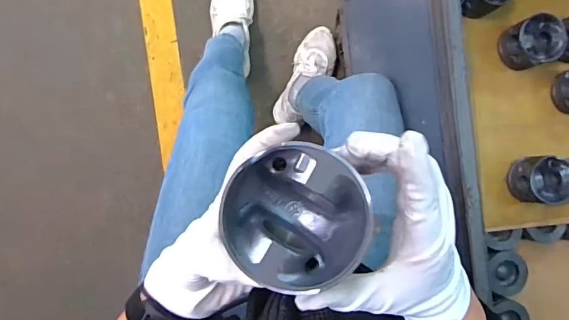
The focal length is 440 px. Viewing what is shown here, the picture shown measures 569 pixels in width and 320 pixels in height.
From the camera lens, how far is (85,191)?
3.605 ft

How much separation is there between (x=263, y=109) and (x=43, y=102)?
21.30 inches

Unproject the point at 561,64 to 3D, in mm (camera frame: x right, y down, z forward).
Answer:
(547, -188, 863)

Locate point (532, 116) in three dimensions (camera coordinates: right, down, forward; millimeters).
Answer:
(478, -83, 843)

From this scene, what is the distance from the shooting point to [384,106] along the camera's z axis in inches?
24.05

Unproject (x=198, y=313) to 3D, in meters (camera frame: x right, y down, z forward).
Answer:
(-0.067, 0.120, 0.341)

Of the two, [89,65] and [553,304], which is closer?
[553,304]

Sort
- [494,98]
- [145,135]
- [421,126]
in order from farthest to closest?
[145,135]
[494,98]
[421,126]

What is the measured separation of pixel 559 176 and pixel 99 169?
3.309 ft

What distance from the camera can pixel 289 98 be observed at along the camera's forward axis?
101.5 cm

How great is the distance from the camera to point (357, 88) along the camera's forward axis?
2.094 feet

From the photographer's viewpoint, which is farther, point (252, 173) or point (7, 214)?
point (7, 214)

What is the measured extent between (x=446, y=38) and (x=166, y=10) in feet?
2.716

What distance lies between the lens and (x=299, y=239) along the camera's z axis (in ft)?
0.954

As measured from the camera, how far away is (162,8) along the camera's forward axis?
110.1cm

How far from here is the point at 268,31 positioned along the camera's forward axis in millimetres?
1114

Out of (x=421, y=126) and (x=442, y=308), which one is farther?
(x=421, y=126)

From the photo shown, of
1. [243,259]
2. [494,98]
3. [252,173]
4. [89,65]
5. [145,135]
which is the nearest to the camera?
[243,259]

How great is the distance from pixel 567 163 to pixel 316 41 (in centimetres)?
58.1

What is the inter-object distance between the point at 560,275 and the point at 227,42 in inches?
33.57

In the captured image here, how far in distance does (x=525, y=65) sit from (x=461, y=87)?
454mm

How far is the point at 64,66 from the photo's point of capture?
41.55 inches

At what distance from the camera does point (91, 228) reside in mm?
1105
